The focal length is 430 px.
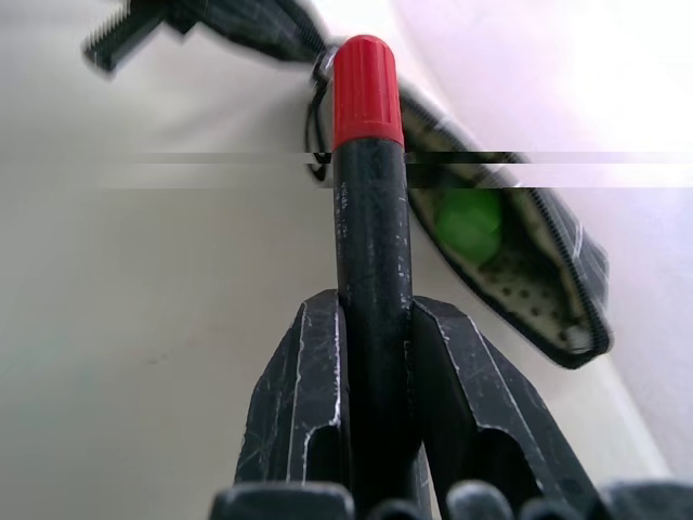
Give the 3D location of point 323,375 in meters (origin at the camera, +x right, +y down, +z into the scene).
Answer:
(-0.003, 0.017, 0.063)

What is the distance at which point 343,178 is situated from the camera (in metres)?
0.098

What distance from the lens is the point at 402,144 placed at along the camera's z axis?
10.4 centimetres

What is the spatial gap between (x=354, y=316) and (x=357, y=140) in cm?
4.1

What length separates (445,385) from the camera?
6.5cm

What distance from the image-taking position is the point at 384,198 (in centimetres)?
9.4

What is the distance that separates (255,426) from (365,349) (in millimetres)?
29

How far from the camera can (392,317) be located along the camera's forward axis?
85 mm

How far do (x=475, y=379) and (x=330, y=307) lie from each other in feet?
0.111

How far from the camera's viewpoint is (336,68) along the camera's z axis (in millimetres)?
110

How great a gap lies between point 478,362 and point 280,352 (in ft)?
0.103

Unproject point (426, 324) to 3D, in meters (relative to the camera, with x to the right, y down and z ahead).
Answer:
(0.016, 0.012, 0.080)

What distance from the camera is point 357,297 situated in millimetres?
87

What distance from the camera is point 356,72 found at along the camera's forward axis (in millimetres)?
105

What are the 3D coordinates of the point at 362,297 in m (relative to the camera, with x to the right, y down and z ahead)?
(0.004, 0.008, 0.087)

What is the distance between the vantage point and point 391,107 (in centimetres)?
10.3
